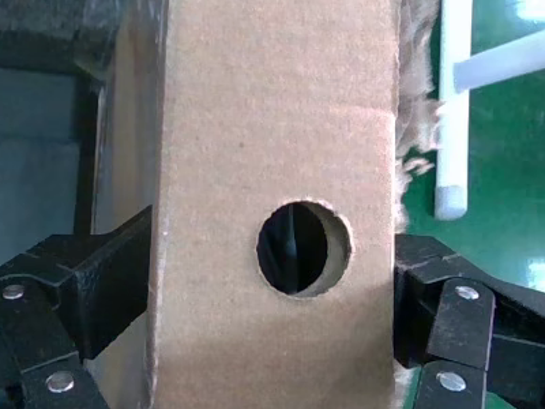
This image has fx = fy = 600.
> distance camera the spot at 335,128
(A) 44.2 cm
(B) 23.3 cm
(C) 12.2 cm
C
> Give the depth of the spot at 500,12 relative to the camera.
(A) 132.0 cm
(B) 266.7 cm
A
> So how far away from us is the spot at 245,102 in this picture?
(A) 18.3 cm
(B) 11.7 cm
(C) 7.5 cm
B
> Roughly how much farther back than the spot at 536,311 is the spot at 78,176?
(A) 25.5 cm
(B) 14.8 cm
A
